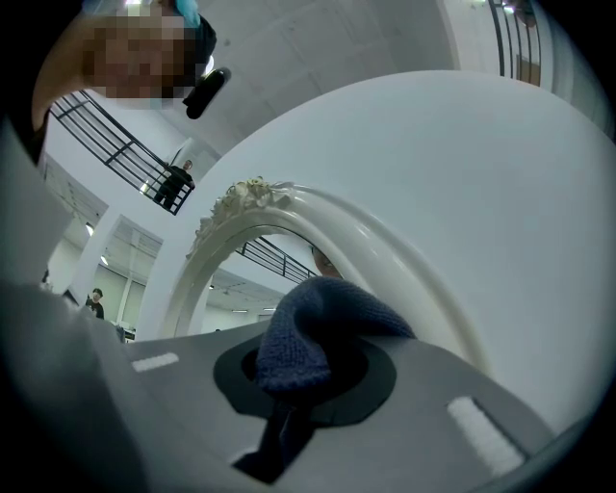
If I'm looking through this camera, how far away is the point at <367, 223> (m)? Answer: 0.100 meters.
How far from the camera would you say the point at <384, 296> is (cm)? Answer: Depth: 7.3 centimeters.
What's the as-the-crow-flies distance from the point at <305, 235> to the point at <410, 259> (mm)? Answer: Just about 87 millimeters.
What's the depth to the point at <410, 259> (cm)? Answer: Maybe 7.5 centimeters.
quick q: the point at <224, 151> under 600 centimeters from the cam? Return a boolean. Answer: true
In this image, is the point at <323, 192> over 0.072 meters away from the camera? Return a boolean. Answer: true
